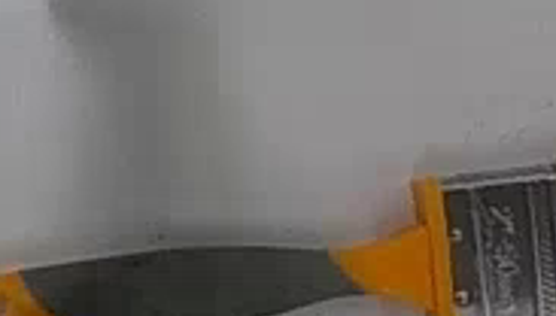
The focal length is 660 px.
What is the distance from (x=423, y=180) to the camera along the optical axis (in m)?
0.185

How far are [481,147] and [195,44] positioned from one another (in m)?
0.092

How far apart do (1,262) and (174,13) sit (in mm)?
88

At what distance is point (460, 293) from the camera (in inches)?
7.17

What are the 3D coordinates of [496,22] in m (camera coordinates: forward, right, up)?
(0.199, 0.068, 0.042)

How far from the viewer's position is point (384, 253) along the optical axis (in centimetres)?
18.4

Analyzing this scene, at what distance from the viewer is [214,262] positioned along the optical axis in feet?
0.604

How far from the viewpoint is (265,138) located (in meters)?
0.198

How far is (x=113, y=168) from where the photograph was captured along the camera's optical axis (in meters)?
0.197

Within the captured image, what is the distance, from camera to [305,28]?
198 mm

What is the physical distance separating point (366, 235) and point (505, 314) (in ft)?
0.152

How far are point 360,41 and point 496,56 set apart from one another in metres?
0.043

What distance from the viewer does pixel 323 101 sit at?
19.8 cm

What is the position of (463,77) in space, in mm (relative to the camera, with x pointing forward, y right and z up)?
(199, 57, 25)

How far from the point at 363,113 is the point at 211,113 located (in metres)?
0.045

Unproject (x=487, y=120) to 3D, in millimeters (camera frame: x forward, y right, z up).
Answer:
(199, 65, 12)

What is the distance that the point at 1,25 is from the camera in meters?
0.196

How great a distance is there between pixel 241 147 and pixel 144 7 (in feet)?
0.164
